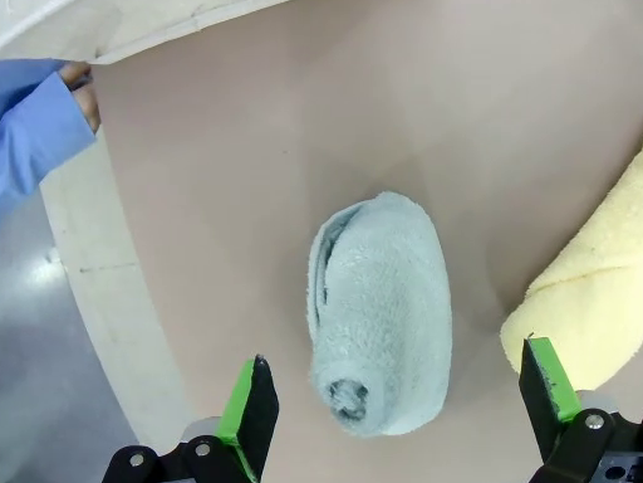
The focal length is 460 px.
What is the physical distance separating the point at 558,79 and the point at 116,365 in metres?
1.73

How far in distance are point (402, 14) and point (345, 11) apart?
3.7 centimetres

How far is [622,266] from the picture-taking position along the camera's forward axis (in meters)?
0.22

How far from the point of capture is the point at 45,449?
1984 mm

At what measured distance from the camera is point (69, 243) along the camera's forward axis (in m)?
1.44

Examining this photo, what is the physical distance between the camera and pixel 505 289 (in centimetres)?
31.0

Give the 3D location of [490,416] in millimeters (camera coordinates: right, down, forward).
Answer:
(141, 149, 348)

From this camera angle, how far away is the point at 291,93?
29.3 cm

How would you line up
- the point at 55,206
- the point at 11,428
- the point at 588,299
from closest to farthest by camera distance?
1. the point at 588,299
2. the point at 55,206
3. the point at 11,428

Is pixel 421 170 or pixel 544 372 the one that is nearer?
pixel 544 372

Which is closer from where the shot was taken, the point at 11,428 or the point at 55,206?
the point at 55,206

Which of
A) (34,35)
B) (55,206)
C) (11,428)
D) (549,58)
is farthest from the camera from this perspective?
(11,428)

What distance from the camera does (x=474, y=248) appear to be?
30.4 cm

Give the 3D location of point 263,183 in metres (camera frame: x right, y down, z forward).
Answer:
(-0.041, -0.041, 0.317)

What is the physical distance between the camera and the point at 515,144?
276 millimetres

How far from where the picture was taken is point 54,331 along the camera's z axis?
1.63 metres

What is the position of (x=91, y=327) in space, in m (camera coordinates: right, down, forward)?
(-0.870, 0.325, 1.547)

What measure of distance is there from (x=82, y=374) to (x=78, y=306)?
0.35 metres

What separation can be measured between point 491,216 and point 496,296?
0.06 metres

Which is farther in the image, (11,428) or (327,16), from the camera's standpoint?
(11,428)

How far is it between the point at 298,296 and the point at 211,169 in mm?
113

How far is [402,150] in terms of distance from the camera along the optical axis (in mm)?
292

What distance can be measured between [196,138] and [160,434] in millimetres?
1700
